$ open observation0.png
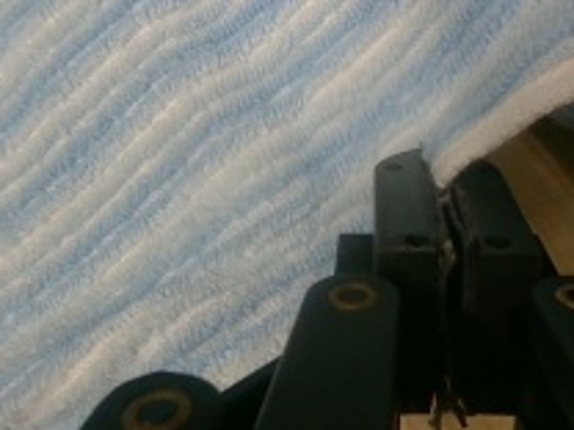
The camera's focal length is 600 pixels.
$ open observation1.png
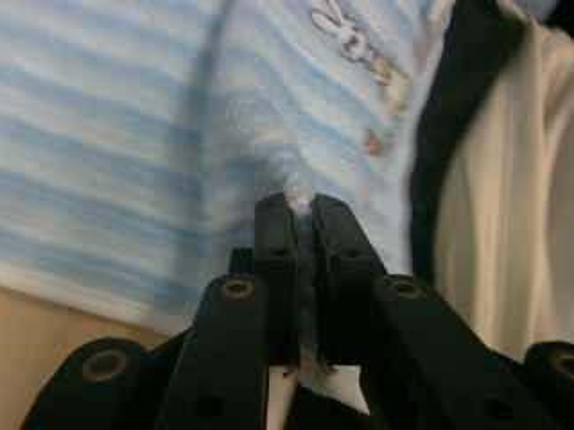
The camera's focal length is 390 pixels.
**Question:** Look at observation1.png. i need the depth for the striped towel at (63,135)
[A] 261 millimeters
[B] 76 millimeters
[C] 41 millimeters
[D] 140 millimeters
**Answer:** [D]

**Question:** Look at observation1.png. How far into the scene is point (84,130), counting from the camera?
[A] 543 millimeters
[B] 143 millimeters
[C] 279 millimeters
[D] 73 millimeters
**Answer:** [B]

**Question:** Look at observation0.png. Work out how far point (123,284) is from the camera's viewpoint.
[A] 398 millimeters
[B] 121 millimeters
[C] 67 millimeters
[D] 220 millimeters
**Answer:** [B]

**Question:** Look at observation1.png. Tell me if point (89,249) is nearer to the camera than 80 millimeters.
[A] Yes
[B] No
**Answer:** [B]

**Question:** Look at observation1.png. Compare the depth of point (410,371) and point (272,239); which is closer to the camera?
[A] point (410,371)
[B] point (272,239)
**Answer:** [A]

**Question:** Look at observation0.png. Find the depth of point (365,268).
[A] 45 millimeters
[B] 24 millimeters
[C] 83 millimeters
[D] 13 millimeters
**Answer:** [C]

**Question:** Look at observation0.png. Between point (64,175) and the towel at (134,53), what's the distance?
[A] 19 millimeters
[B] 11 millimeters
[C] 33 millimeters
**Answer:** [C]

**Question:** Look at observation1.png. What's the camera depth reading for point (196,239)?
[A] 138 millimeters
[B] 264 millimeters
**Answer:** [A]

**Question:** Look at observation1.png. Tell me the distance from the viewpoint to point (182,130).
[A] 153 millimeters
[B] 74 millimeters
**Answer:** [A]

